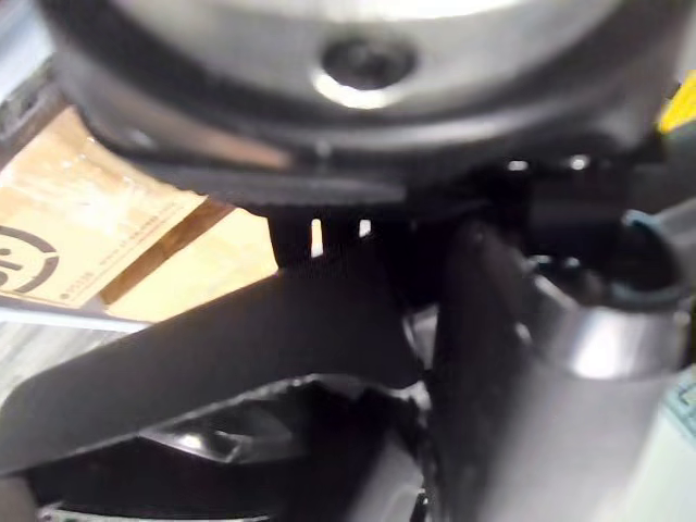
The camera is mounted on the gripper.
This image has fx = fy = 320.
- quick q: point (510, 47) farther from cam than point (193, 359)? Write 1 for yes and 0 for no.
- 0
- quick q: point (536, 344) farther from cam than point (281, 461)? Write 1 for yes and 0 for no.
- 0
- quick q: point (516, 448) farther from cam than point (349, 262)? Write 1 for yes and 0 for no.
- 0
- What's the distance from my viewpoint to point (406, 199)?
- Approximately 56 mm.
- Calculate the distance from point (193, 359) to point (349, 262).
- 40 mm or so.
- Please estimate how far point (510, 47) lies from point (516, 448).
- roughly 56 mm
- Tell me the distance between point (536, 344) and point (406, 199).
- I'd say 30 mm.
